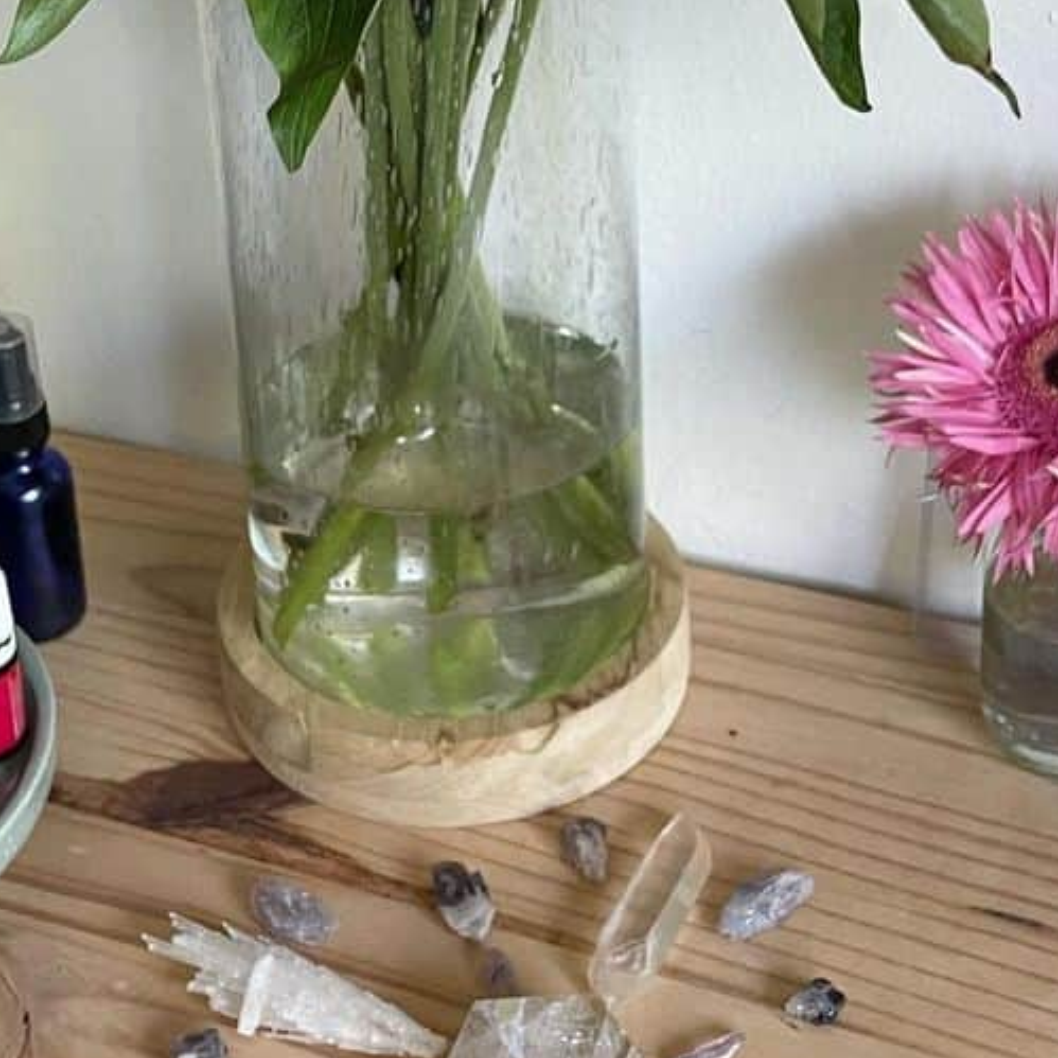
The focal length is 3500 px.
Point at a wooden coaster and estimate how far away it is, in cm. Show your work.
Location: (467, 745)
Edge pixels: (238, 732), (679, 704)
Size in the image = sqrt((679 - 238)^2 + (732 - 704)^2) = 442 px
Physical size: about 13.9 cm
Distance = focal length * physical size / size in the image = 3500 * 13.9 / 442 = 110.1 cm
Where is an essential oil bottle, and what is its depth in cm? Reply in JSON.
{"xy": [26, 484], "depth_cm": 118.2}
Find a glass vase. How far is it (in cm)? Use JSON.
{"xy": [437, 331], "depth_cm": 104.5}
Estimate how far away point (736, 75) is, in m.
1.164
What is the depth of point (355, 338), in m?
1.070
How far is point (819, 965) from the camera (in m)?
1.041
